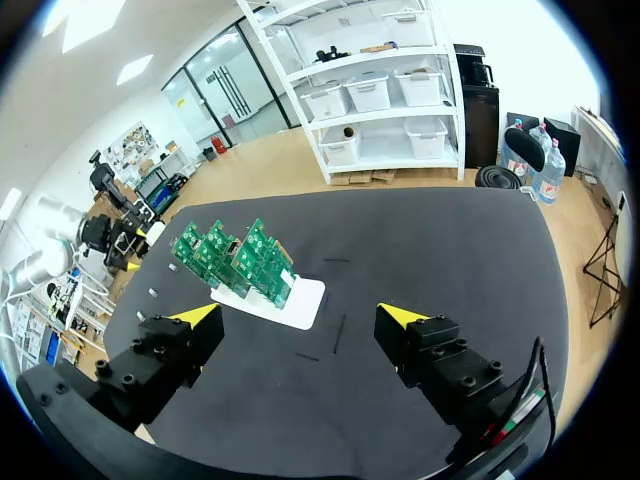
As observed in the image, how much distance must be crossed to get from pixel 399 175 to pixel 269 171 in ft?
5.060

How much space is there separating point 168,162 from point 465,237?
16.229 feet

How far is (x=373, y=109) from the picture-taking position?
117.5 cm

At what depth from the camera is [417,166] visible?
1.352 meters

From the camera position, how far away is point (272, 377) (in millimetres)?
241

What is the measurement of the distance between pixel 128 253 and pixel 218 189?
1908 millimetres

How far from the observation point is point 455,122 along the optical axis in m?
1.062

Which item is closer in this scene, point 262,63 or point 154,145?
point 262,63

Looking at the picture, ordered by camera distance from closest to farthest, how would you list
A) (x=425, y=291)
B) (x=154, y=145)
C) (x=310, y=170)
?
(x=425, y=291) < (x=310, y=170) < (x=154, y=145)

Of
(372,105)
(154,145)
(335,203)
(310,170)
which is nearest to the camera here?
(335,203)

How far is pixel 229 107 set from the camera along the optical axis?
337.7 centimetres

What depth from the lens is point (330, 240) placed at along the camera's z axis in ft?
1.234

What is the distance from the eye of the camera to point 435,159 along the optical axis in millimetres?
1273

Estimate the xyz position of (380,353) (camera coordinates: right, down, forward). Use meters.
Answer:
(0.092, 0.148, 0.217)

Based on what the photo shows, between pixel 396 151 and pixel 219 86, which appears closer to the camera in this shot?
pixel 396 151

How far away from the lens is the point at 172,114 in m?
3.663

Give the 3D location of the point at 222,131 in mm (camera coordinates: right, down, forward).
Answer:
(-1786, -2175, 3912)

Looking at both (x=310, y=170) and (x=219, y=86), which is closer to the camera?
(x=310, y=170)

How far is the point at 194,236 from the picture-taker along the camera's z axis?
316 millimetres

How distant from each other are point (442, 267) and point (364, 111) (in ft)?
4.300

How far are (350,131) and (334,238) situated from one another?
1250mm

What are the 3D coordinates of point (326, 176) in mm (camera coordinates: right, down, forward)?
(179, -487, 1780)

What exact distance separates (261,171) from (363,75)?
1.739m
